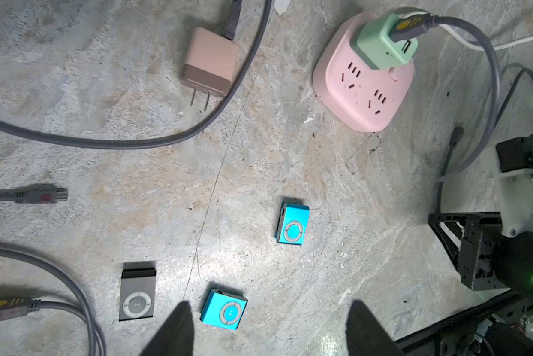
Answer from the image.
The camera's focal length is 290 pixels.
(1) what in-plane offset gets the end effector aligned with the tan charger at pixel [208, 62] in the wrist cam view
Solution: The offset is 5.2 cm left and 3.7 cm up.
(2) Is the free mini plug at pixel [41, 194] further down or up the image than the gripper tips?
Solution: In the image, the free mini plug at pixel [41, 194] appears further up.
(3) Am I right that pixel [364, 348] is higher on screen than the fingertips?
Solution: No.
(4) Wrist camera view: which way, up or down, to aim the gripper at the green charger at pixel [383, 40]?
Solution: Needs to go up.
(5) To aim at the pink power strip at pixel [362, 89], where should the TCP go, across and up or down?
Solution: 9.6 cm right and 0.4 cm up.
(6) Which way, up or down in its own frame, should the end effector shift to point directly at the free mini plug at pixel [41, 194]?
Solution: In the tool frame, the vertical direction toward the free mini plug at pixel [41, 194] is down.
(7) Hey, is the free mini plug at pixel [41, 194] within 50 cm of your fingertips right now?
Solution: Yes.
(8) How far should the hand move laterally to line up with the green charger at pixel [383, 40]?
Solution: Roughly 9.8 cm right.
